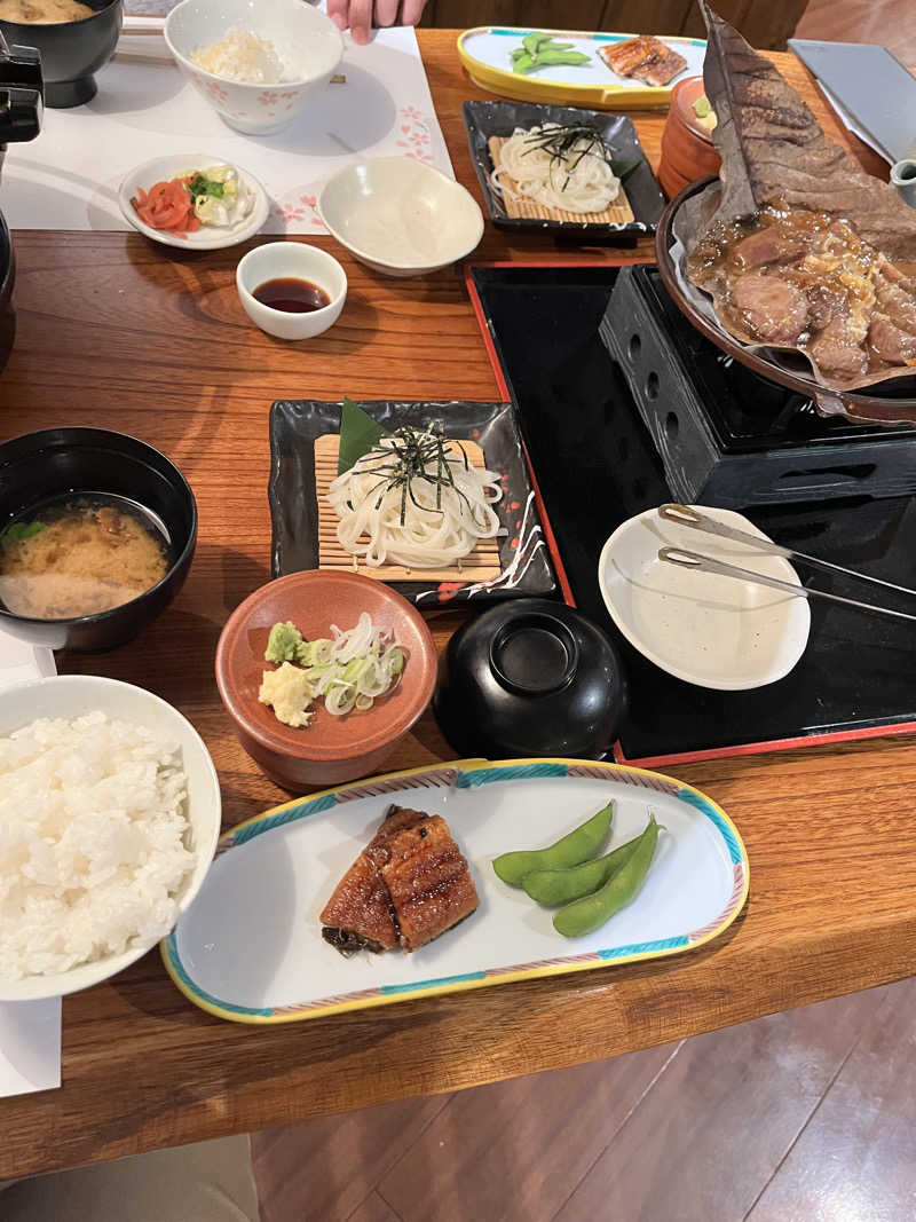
[request] What's the actual width across the orange ceramic condiment bowl near (x=324, y=731), in m? Round it. Return JSON.
[reply] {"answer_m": 0.11}
[request] the white ceramic bowl near (x=701, y=605), width
Report lengths in m. Round it. Return JSON.
[reply] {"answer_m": 0.13}
[request] the black bowl with lid near (x=531, y=685) broader than 0.066 m
Return JSON.
[reply] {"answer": true}
[request] Checking: how far is the black rectangular plate near (x=419, y=415) from my camera right now, in m? Round it. Return JSON.
[reply] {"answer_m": 0.75}
[request] how long the oval plate with colorful rim near (x=498, y=941) in real life
Report lengths in m. Round it. Return JSON.
[reply] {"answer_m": 0.29}
